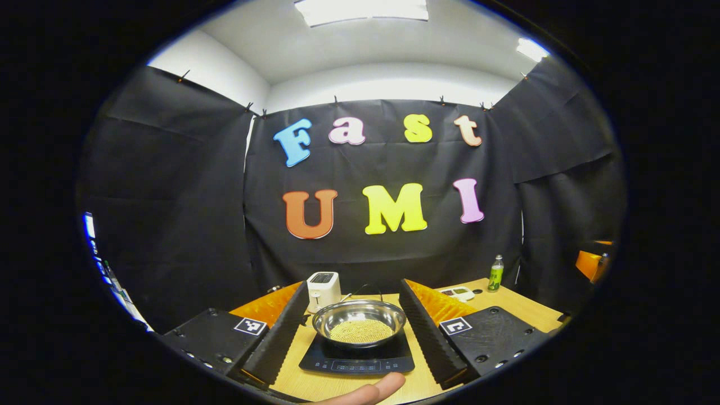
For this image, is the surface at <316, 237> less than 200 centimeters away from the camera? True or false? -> True
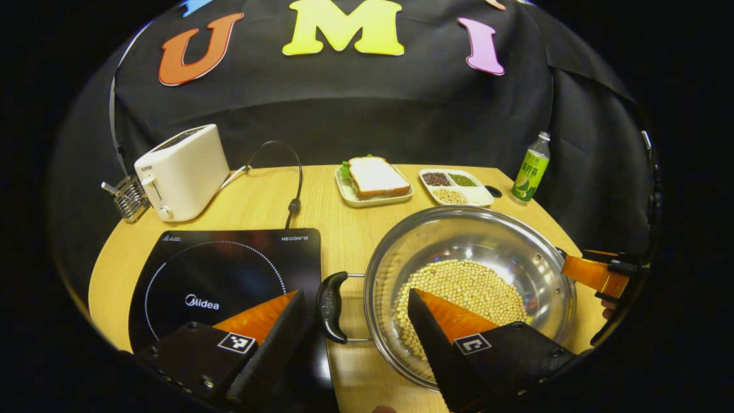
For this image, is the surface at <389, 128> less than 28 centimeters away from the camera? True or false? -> False
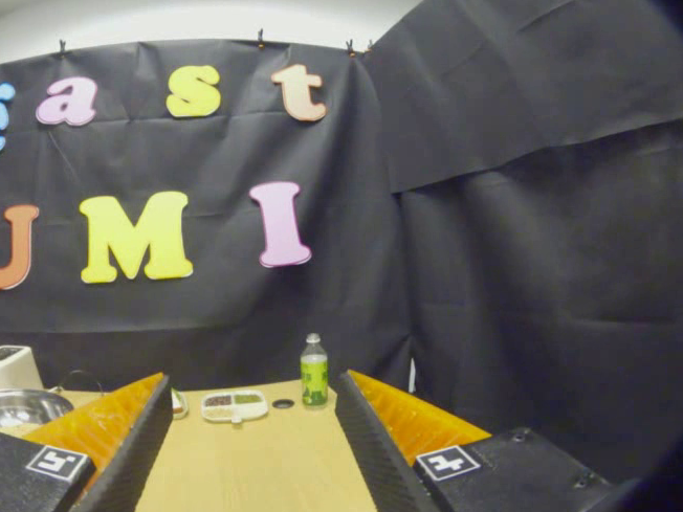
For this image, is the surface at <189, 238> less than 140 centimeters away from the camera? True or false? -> True
